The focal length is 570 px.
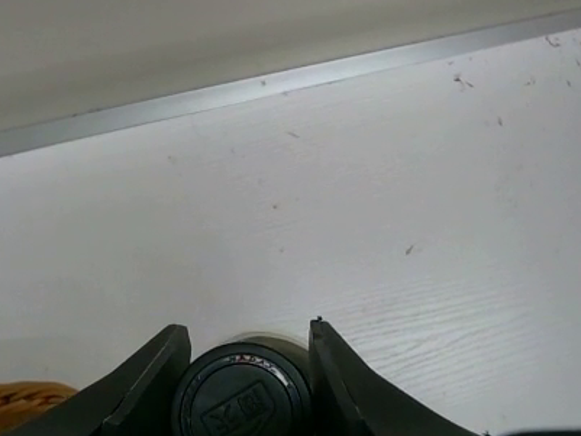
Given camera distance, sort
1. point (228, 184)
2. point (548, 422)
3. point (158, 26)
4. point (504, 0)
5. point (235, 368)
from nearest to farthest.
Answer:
point (235, 368) < point (548, 422) < point (158, 26) < point (228, 184) < point (504, 0)

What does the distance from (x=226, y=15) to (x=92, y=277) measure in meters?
0.197

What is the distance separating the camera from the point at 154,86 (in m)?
0.437

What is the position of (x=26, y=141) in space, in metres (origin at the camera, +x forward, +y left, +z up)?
(0.420, 0.196, 0.057)

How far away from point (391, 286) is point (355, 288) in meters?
0.024

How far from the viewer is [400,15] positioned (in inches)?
16.96

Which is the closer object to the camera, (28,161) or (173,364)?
(173,364)

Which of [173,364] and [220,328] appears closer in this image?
[173,364]

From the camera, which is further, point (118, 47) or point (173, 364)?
point (118, 47)

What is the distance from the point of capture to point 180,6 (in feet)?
1.201

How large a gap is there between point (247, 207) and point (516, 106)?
0.213 metres

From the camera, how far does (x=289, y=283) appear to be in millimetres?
381

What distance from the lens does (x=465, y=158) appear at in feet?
1.367

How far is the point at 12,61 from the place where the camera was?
373mm

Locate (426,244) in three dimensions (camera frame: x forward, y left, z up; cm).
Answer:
(39.3, -9.3, -1.8)

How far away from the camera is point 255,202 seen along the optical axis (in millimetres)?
402

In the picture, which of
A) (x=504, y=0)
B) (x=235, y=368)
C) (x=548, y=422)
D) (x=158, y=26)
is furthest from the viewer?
(x=504, y=0)

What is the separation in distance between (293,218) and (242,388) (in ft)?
0.939

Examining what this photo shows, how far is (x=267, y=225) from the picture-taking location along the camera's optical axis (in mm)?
396

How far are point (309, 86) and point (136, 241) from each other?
173 mm

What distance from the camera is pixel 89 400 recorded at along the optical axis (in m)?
0.090

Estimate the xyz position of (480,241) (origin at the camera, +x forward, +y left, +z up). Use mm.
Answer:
(394, -129, -16)

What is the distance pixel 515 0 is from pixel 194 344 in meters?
0.345
